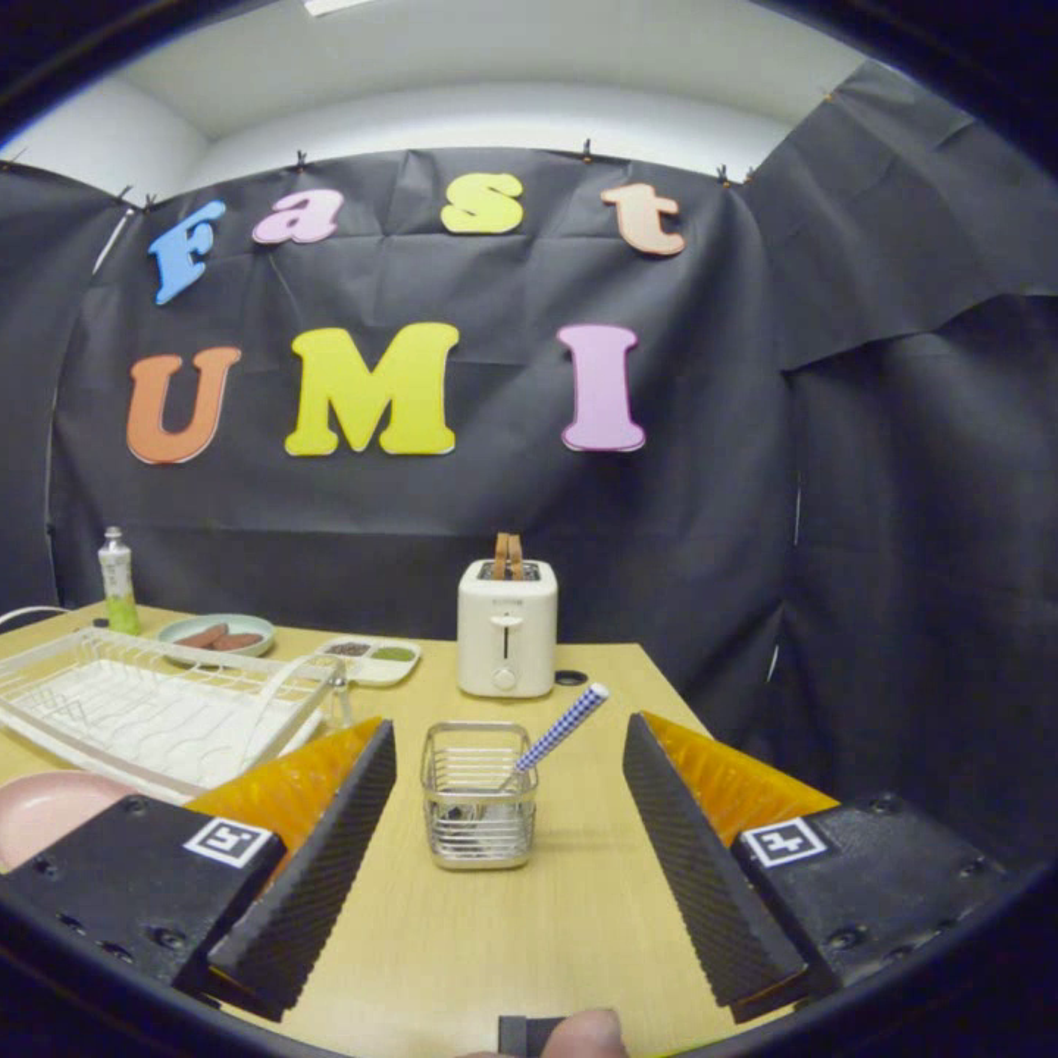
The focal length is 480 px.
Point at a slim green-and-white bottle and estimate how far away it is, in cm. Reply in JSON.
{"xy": [113, 556], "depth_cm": 56.9}
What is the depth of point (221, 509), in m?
0.853
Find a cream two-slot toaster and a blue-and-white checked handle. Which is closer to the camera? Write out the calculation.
Cream two-slot toaster: at (506, 607), depth ≈ 55.0 cm
Blue-and-white checked handle: at (591, 700), depth ≈ 23.8 cm
Compare the depths: 23.8 < 55.0
Closer to the camera: blue-and-white checked handle
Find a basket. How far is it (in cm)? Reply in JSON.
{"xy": [479, 795], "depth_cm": 25.1}
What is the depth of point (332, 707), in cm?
50.1
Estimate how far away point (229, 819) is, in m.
0.070
